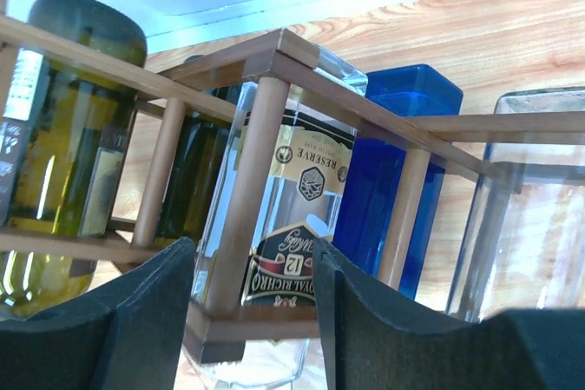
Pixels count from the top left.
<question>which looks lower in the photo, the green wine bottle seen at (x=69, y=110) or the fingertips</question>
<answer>In the photo, the fingertips appear lower than the green wine bottle seen at (x=69, y=110).</answer>
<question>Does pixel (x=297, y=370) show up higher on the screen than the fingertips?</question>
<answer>No.</answer>
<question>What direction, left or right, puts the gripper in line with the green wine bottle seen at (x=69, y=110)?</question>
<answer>Left, no doubt.</answer>
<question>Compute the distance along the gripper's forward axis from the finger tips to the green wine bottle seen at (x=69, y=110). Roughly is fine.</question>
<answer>4 inches in the pointing direction.</answer>
